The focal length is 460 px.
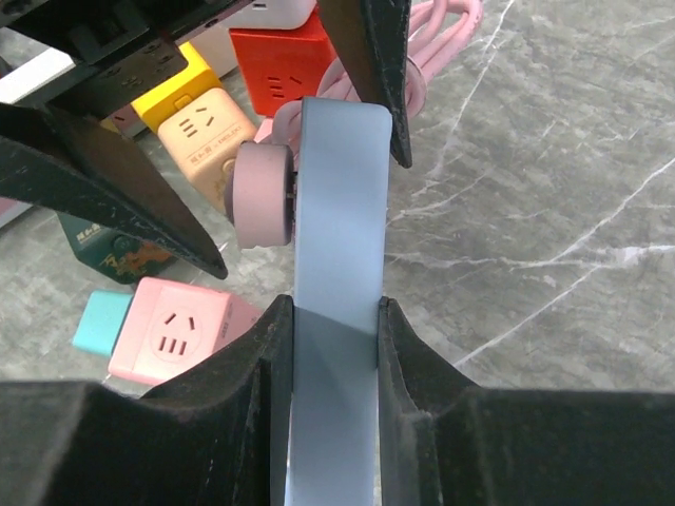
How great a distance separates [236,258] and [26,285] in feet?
0.549

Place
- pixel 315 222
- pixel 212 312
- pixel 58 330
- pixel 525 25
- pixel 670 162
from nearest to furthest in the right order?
pixel 315 222 → pixel 212 312 → pixel 670 162 → pixel 58 330 → pixel 525 25

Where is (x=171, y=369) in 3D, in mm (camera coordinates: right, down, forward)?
(-91, 64, 254)

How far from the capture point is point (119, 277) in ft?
1.060

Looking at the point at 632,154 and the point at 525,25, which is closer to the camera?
the point at 632,154

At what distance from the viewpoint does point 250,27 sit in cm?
26.6

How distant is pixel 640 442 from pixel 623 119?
366 mm

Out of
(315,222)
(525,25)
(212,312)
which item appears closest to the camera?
(315,222)

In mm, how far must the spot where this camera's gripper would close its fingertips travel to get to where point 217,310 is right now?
132

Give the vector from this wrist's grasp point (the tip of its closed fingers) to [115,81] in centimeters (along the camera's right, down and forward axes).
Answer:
(-7.4, -7.5, 0.4)

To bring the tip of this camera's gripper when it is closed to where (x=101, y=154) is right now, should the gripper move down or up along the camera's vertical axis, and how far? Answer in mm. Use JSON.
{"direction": "up", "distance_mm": 50}

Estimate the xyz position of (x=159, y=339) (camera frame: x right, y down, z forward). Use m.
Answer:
(-0.099, 0.049, 0.260)

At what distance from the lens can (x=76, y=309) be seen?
13.58 inches

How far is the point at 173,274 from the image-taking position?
0.341 m

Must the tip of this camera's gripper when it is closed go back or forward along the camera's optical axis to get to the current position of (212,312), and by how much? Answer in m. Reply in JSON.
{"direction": "forward", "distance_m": 0.112}

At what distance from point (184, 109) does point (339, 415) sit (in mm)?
254

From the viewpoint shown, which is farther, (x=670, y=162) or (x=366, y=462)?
(x=670, y=162)

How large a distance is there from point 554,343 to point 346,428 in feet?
0.634

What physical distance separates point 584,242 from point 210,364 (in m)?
0.283

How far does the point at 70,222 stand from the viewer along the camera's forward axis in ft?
0.981

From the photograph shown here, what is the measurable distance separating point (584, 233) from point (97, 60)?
291mm

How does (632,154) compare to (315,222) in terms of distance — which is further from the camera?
(632,154)

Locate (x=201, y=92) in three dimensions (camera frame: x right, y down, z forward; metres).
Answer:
(-0.094, -0.112, 0.321)

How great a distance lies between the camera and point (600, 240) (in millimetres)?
297

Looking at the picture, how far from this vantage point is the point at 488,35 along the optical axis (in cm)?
36.9

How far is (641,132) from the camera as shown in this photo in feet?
1.042

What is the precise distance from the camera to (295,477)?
0.141 metres
